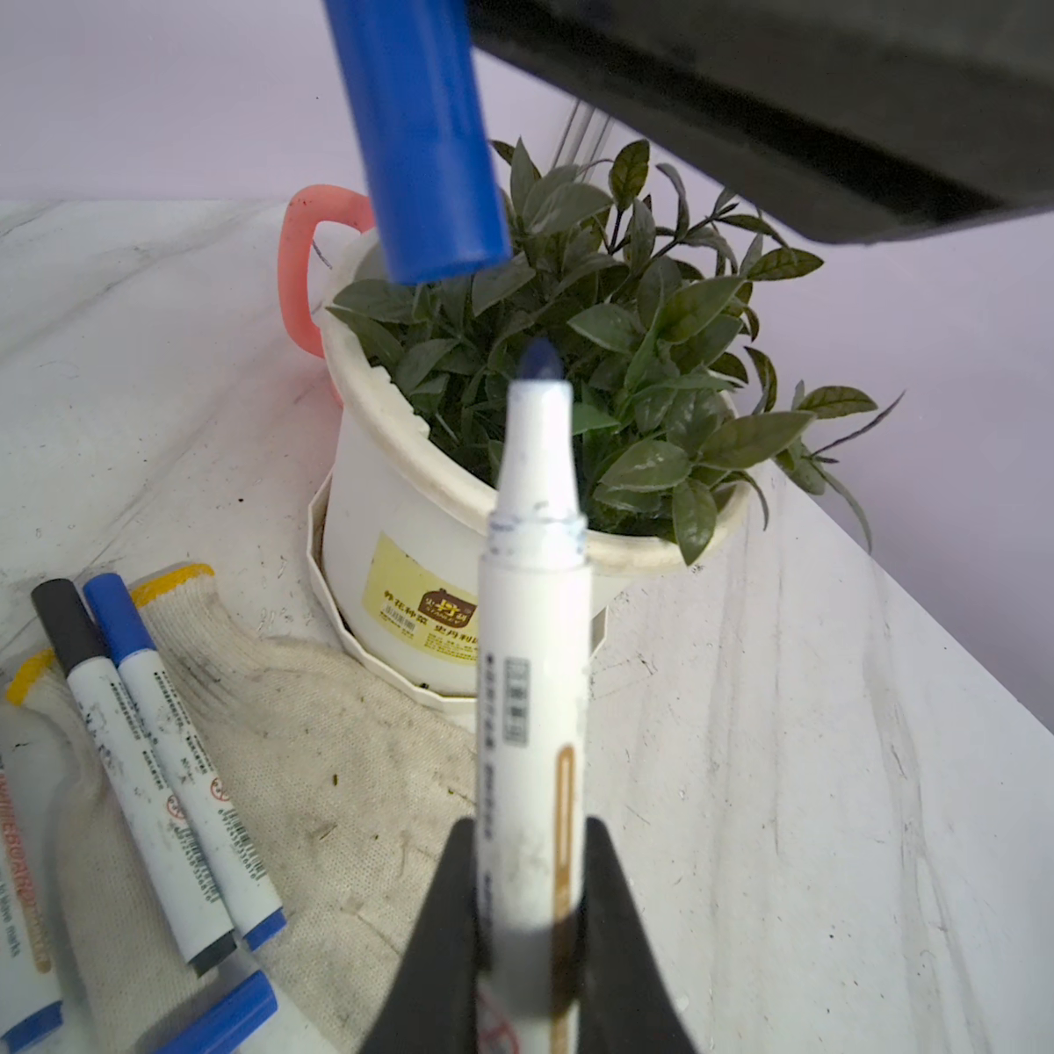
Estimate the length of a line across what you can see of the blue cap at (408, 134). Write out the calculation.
Actual size ≈ 1.2 cm
Endpoints: (360, 146), (482, 116)
Size in pixels = √((482 − 360)² + (146 − 116)²) = 126 px
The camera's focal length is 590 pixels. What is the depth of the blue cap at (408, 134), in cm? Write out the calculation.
Distance = focal length × actual size ÷ size in pixels = 590 × 1.2 ÷ 126 = 5.6 cm
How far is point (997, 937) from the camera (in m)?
0.331
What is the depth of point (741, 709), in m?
0.351
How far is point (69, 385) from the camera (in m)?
0.291
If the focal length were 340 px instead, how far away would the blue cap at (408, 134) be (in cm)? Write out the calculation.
Distance = focal length × actual size ÷ size in pixels = 340 × 1.2 ÷ 126 = 3.2 cm
